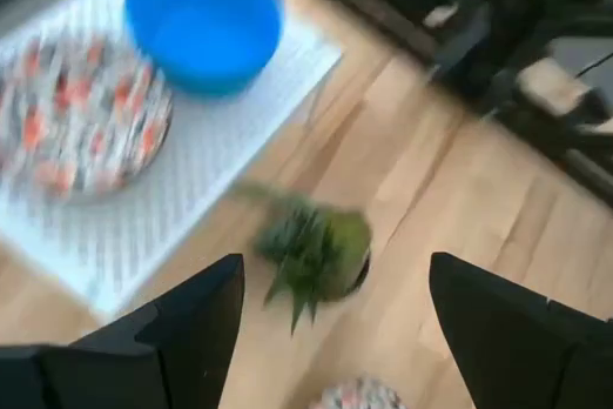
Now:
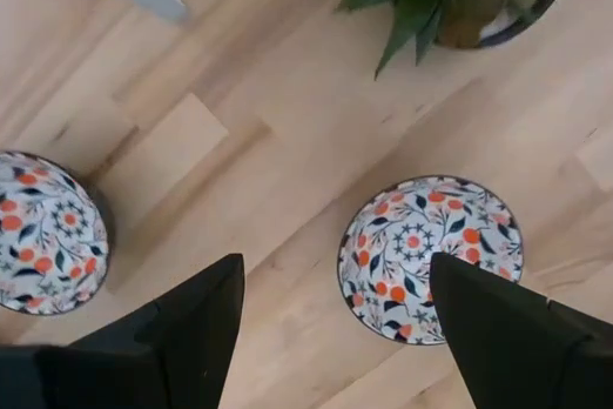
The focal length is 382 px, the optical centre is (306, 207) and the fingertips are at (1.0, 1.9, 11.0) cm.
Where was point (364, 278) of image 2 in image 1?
out of view
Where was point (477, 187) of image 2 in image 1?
[369, 382]
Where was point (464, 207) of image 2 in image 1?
[367, 398]
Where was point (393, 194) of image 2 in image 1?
[319, 402]
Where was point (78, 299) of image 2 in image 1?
out of view
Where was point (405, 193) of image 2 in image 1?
[327, 399]
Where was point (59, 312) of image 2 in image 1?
out of view
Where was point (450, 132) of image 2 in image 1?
[342, 348]
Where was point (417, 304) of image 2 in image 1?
out of view
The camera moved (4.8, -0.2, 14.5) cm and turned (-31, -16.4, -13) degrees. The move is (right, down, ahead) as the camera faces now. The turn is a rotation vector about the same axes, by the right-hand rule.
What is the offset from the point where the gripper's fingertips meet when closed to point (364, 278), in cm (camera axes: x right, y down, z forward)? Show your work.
Match in image 1: out of view, so can't triangulate
Depth ≈ 28.6 cm
Right of the camera = (x − centre x) × depth ÷ focal length = (364 − 306) × 28.6 ÷ 382 = 4.3 cm
Down from the camera = (y − centre y) × depth ÷ focal length = (278 − 207) × 28.6 ÷ 382 = 5.3 cm
From the fingertips = (right, down, depth) − fingertips = (4.3, 5.3, 28.6) − (1.0, 1.9, 11.0) = (3.3, 3.4, 17.6) cm
Would the fingertips close on that exact spot? no
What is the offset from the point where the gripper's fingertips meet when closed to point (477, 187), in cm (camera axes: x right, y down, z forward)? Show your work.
Match in image 1: (369, 382)
Lens distortion: small, but there's too little parallax to triangulate reliably
Depth ≈ 23.5 cm
Right of the camera = (x − centre x) × depth ÷ focal length = (477 − 306) × 23.5 ÷ 382 = 10.5 cm
Down from the camera = (y − centre y) × depth ÷ focal length = (187 − 207) × 23.5 ÷ 382 = -1.2 cm
From the fingertips = (right, down, depth) − fingertips = (10.5, -1.2, 23.5) − (1.0, 1.9, 11.0) = (9.5, -3.1, 12.5) cm
Would the fingertips close on that exact spot? no
